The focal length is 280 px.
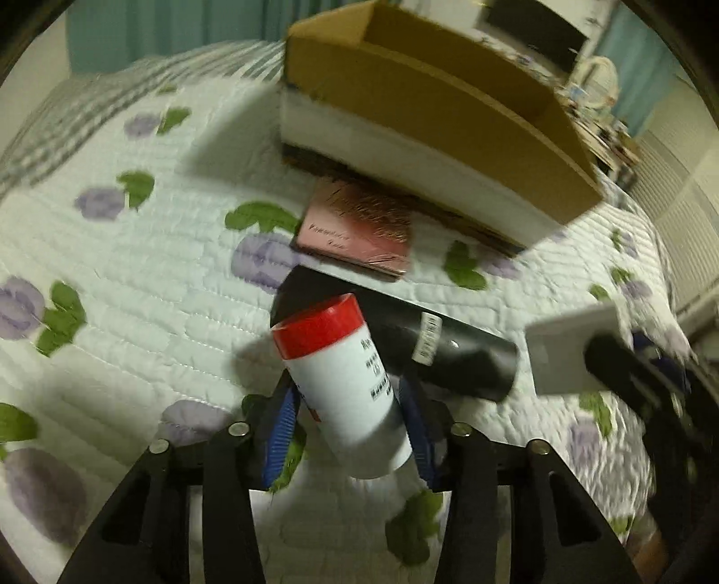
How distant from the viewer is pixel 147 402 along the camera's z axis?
98 mm

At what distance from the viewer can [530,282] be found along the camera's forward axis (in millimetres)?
186

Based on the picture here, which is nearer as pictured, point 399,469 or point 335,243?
point 399,469

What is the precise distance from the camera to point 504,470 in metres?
0.062

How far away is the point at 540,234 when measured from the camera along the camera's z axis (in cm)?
17.0

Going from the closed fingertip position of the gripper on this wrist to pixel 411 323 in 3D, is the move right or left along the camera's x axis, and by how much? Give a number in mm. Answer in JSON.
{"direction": "right", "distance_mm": 33}

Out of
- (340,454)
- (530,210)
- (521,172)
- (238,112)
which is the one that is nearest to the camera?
(340,454)

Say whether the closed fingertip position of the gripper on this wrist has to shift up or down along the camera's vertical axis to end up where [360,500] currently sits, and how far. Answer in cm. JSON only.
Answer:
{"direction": "down", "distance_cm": 5.5}

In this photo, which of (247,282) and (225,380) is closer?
(225,380)

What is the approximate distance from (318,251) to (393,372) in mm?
80

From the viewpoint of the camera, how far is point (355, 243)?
0.537 feet

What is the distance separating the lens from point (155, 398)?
0.329 ft

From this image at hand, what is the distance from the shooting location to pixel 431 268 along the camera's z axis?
179mm

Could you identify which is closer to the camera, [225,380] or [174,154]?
[225,380]

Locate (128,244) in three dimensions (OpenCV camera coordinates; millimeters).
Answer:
(-131, -38, 123)

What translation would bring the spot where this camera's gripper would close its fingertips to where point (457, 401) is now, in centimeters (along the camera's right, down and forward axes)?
(6.1, 1.8, 1.0)

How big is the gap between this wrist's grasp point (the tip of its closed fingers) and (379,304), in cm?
4.1

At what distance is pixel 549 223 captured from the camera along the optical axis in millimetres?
155

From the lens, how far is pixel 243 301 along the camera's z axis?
5.37 inches

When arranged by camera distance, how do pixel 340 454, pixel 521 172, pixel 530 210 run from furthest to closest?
pixel 530 210
pixel 521 172
pixel 340 454

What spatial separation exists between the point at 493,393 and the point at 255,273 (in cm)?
15.3

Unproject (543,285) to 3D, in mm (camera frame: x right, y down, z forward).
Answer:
(160, -19, 186)

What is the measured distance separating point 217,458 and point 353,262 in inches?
5.04

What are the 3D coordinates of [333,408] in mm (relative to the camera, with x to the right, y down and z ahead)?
(-6, 36, 94)

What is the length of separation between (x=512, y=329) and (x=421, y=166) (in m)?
0.124

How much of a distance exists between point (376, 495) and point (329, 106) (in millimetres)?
209

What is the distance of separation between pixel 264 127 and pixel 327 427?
0.734ft
